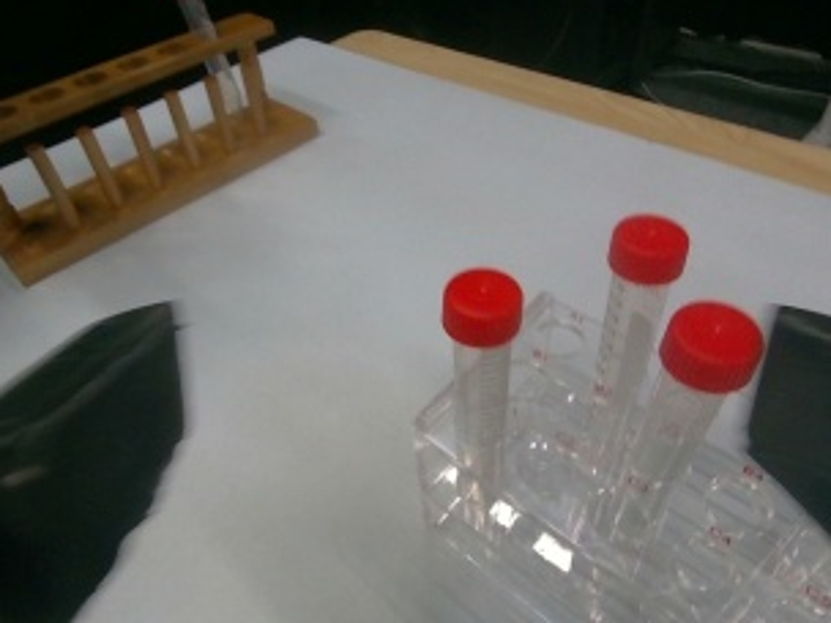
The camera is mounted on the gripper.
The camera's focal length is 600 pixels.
How wide is the red cap at pixel (482, 291) from the gripper's point of view (mm)?
about 19 millimetres
Identify whichever of the red cap at pixel (482, 291) and the wooden tube rack lies farther from the camera.
the wooden tube rack
